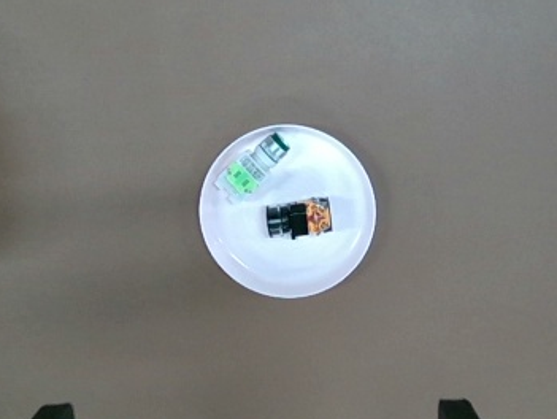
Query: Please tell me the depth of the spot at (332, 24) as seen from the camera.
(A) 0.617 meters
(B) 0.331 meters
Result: (A) 0.617 meters
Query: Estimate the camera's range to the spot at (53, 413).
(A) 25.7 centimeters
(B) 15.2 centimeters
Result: (B) 15.2 centimeters
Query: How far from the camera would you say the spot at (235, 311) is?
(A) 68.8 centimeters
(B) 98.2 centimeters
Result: (A) 68.8 centimeters
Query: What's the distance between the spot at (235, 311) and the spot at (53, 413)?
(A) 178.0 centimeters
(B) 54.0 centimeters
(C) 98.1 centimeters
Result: (B) 54.0 centimeters
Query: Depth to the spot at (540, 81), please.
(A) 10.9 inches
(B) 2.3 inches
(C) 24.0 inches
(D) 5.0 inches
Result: (C) 24.0 inches
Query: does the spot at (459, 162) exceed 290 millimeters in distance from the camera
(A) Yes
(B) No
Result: (A) Yes
